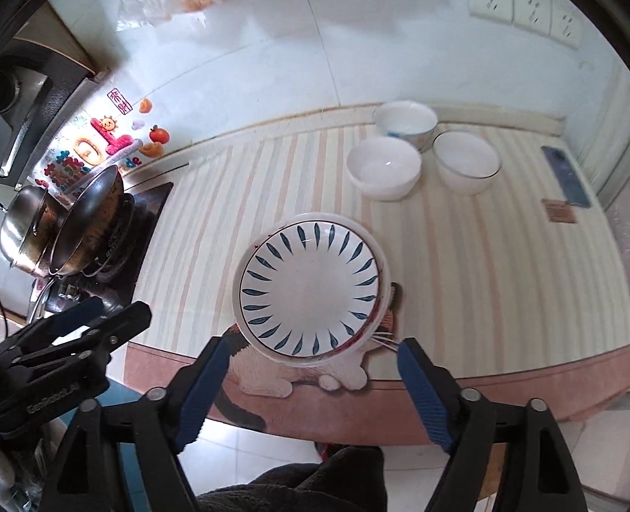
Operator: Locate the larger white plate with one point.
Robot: x=314, y=217
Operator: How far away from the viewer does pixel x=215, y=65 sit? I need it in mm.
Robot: It's roughly 385 mm from the lens.
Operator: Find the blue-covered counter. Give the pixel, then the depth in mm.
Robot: The camera can't see the blue-covered counter from here.
